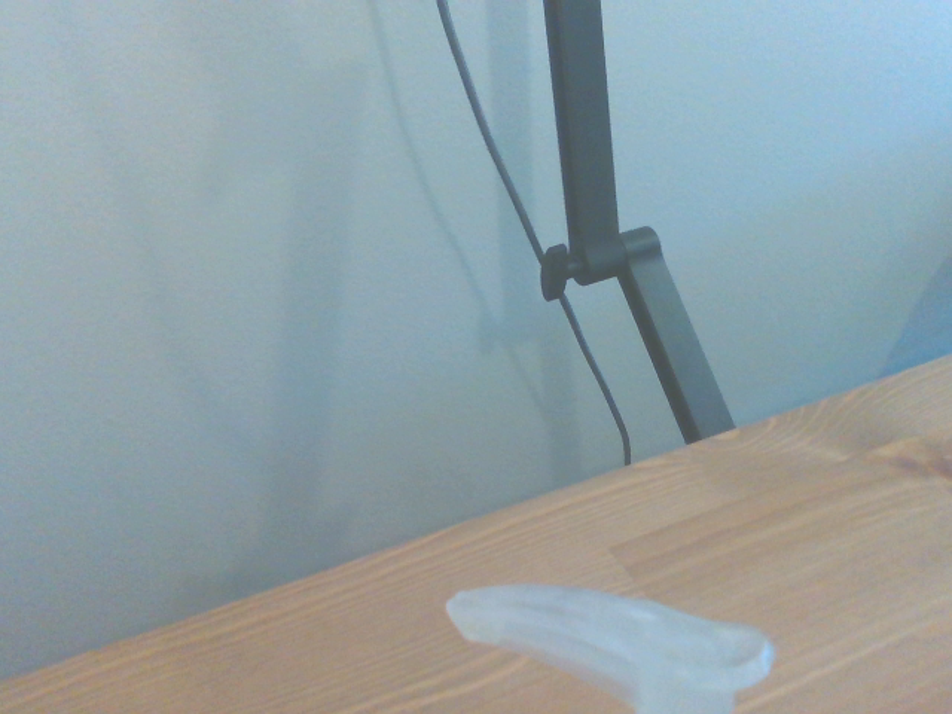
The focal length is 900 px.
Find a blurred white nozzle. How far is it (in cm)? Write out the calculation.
Pixel: (613, 640)
Opposite edges: (447, 607), (754, 684)
Apparent size = sqrt((754 - 447)^2 + (684 - 607)^2) = 317 px
Physical size: about 11.5 cm
Distance from the camera = focal length * physical size / apparent size = 900 * 11.5 / 317 = 32.6 cm
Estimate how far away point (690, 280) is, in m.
0.79
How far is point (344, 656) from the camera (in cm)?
33.3
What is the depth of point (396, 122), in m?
0.61
